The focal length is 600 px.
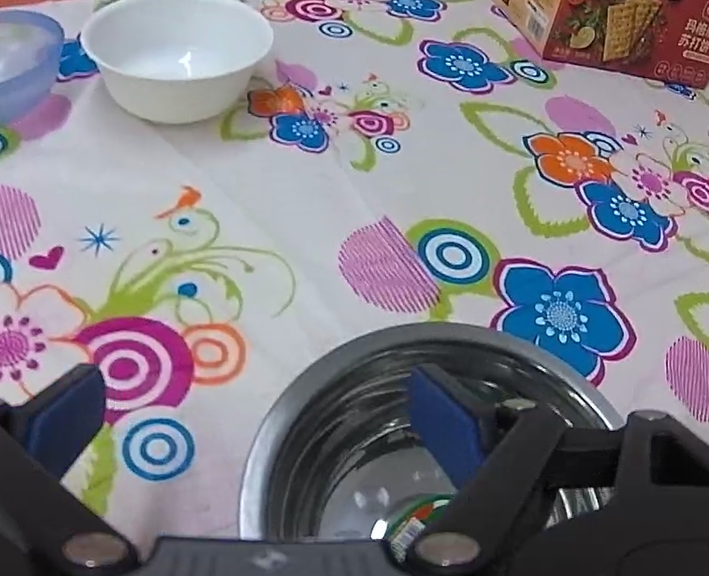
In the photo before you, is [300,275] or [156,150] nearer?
[300,275]

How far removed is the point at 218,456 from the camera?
0.221 metres

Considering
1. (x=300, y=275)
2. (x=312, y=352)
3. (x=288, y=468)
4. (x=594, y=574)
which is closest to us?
(x=594, y=574)

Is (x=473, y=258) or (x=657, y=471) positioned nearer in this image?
(x=657, y=471)

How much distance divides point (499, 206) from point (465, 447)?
256 mm

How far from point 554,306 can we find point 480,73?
0.768ft

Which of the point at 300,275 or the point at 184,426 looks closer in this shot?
the point at 184,426

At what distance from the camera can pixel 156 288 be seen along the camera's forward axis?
264 mm

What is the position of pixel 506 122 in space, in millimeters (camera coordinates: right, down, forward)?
(112, -117, 413)

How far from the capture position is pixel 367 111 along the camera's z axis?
0.387m

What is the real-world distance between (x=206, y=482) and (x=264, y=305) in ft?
0.291

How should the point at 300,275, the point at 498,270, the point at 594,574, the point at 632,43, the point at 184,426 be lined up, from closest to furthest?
the point at 594,574
the point at 184,426
the point at 300,275
the point at 498,270
the point at 632,43

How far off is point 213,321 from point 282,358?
35mm

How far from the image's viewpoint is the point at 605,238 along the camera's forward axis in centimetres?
35.3

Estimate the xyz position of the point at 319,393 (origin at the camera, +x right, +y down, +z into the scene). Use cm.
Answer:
(-1.1, 3.5, 19.7)

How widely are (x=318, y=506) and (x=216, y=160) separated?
20.2cm

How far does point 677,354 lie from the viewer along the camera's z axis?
0.303 m

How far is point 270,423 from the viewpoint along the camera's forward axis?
0.186m

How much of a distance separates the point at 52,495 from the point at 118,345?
0.597 feet

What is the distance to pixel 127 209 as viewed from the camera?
0.949 feet

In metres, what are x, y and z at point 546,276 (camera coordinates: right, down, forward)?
(0.106, -0.005, 0.321)

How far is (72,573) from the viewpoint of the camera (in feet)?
0.182

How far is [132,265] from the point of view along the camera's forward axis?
0.881 feet
